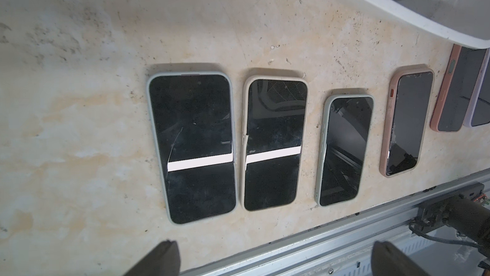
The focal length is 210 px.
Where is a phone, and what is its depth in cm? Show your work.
Pixel: (188, 97)
Edge pixels: (188, 72), (199, 219)
Span in pixels = √((199 - 188)² + (219 - 72)²) = 147 px
Actual span ≈ 14.6 cm
Depth = focal length × actual span / span in pixels = 210 × 14.6 / 147 = 20.9 cm
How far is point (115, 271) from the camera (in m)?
0.220
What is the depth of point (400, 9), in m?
0.166
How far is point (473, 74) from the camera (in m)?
0.341
